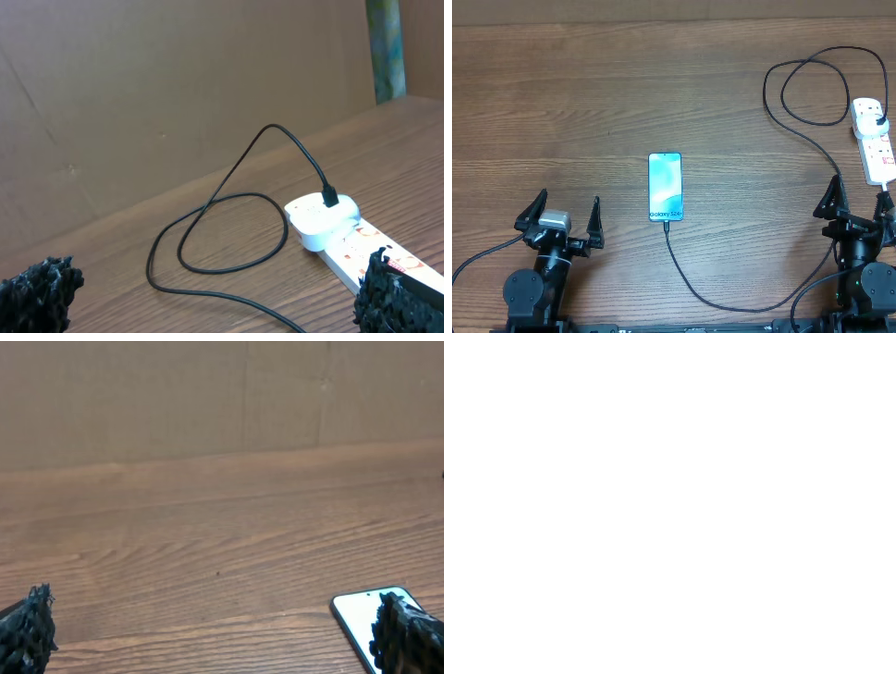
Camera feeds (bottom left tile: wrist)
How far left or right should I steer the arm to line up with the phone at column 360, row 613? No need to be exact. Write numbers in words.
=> right by five inches
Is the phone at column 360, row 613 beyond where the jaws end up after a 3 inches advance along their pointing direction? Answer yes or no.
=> yes
